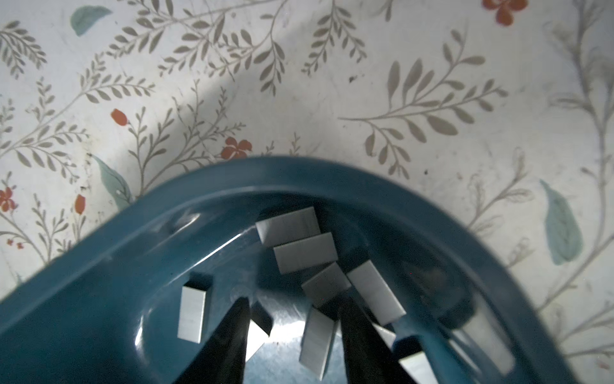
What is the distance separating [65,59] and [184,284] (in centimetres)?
12.5

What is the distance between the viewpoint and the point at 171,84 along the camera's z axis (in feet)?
0.35

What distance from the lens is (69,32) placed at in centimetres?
11.0

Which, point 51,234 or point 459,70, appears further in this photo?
point 51,234

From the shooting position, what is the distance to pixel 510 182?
0.305 feet

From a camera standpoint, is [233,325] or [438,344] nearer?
[233,325]

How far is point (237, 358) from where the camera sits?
0.257 feet

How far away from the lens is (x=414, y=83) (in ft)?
0.31

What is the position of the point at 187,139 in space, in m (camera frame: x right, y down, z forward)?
(-0.054, -0.022, 0.108)

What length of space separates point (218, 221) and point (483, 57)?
0.438 feet

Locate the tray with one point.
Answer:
(299, 173)

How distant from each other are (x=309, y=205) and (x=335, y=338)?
0.06 m

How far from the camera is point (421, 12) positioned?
0.300ft

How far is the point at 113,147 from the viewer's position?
11.3 centimetres

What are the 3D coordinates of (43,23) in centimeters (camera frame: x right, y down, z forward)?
(-13.1, -7.9, 11.1)

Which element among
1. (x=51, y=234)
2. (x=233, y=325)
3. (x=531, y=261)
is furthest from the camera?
(x=51, y=234)

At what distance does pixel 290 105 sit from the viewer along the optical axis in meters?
0.10

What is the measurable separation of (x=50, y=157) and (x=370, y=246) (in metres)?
0.17
